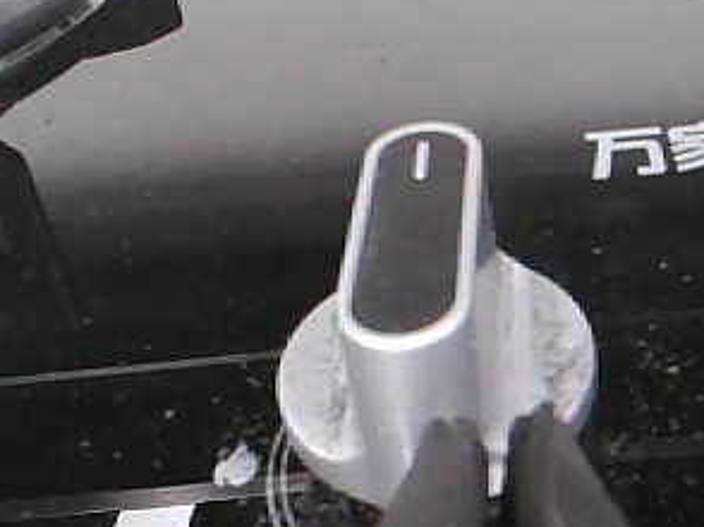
Depth estimate for the point at column 58, row 324, please. Answer in centimeters. A rough figure will do.
22 cm

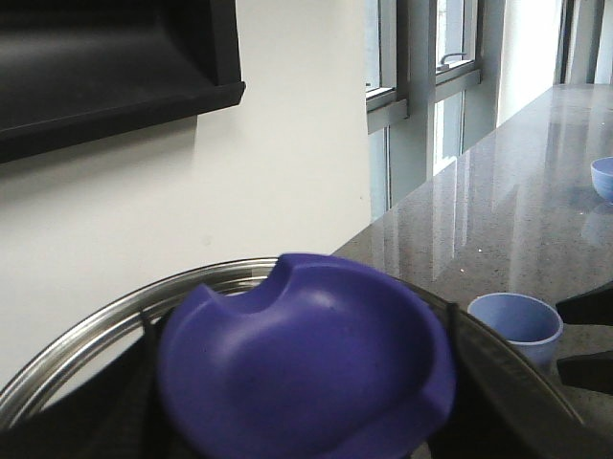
Depth estimate for the point at column 51, row 431, please. Answer in centimeters. A rough figure will do.
6 cm

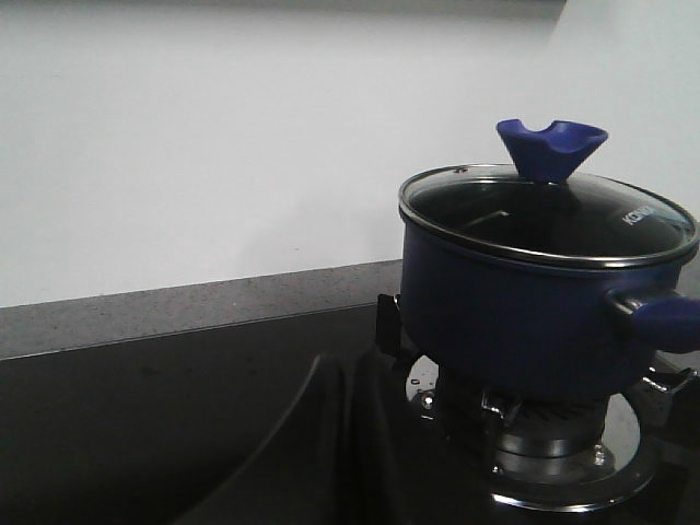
Depth estimate for the point at column 683, row 124, please. Answer in centimeters. A rough figure will do.
70 cm

